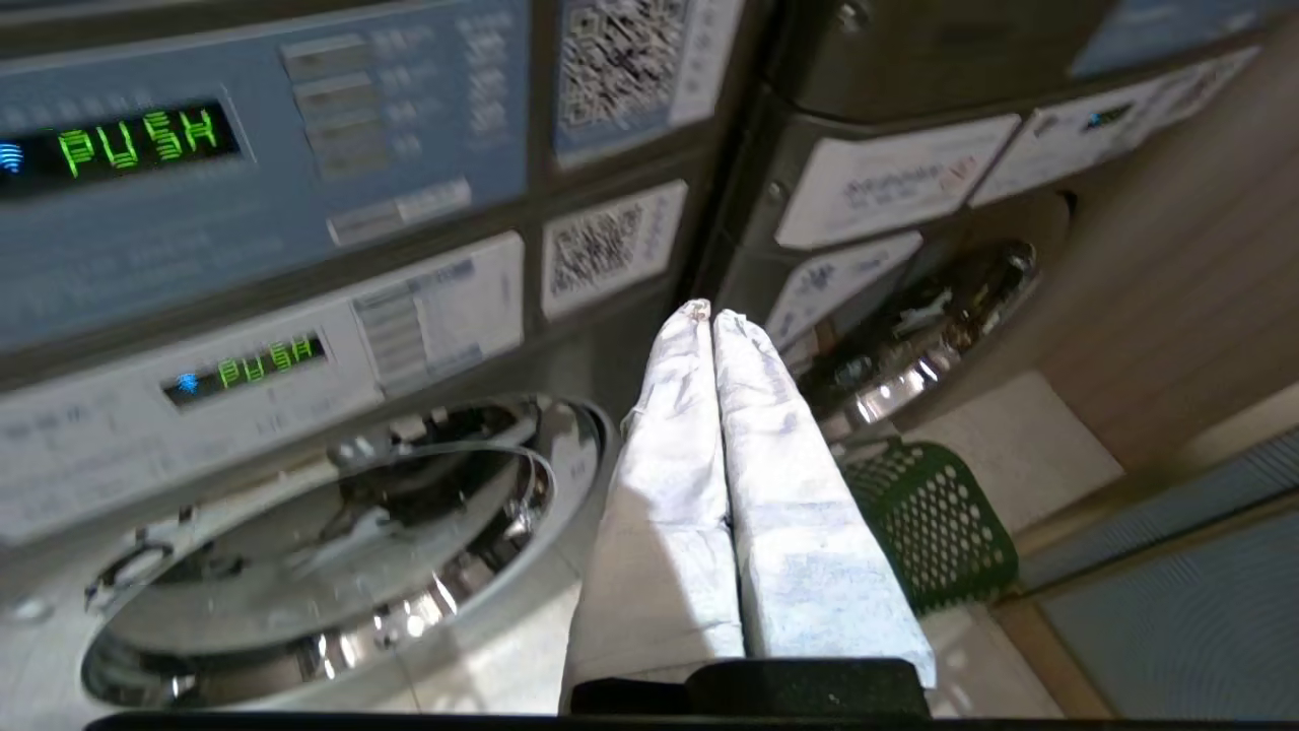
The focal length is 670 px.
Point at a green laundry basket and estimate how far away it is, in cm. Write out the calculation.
Position in the image: (921, 504)
Edge pixels: (890, 440), (975, 600)
Apparent span = sqrt((975 - 890)^2 + (600 - 440)^2) = 181 px
Real span ≈ 27.9 cm
Distance from the camera = focal length * real span / apparent span = 670 * 27.9 / 181 = 103.3 cm
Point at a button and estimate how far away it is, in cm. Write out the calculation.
Position in the image: (340, 54)
Edge pixels: (284, 64), (371, 49)
Apparent span = sqrt((371 - 284)^2 + (64 - 49)^2) = 88 px
Real span ≈ 3.0 cm
Distance from the camera = focal length * real span / apparent span = 670 * 3.0 / 88 = 22.8 cm
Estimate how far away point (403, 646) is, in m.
0.819
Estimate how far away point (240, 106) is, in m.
0.228
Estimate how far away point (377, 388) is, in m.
0.395
